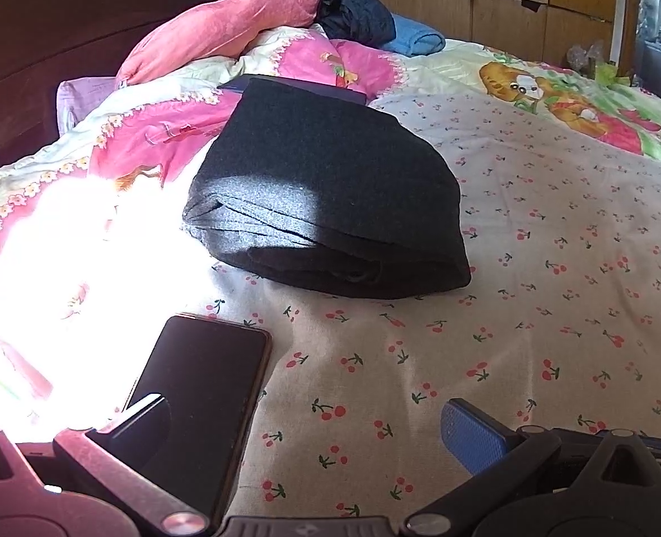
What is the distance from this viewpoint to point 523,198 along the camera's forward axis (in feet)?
1.245

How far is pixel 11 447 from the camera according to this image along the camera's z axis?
0.068m

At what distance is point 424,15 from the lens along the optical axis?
202.5 centimetres

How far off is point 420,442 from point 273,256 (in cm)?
16.5

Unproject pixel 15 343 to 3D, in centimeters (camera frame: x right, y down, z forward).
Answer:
(-23.2, 5.1, 24.0)

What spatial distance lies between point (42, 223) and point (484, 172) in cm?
46.3

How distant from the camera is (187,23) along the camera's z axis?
1.986 feet

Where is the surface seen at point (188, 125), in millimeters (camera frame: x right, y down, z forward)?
(-192, -201, 526)

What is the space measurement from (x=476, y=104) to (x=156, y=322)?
0.571m

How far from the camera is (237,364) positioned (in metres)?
0.248

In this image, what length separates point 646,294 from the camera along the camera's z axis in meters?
0.280

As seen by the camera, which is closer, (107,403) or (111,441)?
(111,441)

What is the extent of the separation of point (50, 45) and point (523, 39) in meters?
2.249

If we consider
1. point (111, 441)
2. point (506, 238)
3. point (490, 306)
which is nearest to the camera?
point (111, 441)

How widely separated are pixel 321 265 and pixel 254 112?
0.171 meters

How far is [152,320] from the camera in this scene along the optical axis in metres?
0.275

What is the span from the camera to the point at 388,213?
290 millimetres

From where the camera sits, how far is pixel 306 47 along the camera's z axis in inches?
31.90

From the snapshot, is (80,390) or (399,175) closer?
(80,390)

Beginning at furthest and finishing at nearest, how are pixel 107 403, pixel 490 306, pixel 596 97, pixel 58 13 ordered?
1. pixel 596 97
2. pixel 58 13
3. pixel 490 306
4. pixel 107 403

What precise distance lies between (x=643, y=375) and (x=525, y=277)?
12.3 centimetres

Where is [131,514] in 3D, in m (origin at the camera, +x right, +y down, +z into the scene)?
(-0.035, 0.043, 0.057)

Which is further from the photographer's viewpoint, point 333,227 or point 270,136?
point 270,136
